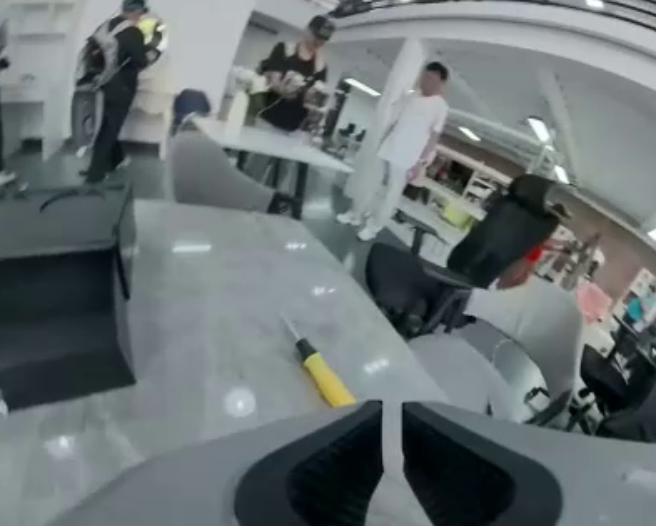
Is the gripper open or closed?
The gripper is slightly open, with a narrow gap between its jaws.
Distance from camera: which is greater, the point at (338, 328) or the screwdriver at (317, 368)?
the point at (338, 328)
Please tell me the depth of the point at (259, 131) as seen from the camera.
138.4 centimeters
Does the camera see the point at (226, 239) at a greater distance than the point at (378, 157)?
nope
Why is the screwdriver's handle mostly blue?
The screwdriver's handle isn't blue; it's mostly yellow with a black part.
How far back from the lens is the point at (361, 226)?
271.9 centimeters
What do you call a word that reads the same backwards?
A palindrome
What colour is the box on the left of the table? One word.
Black
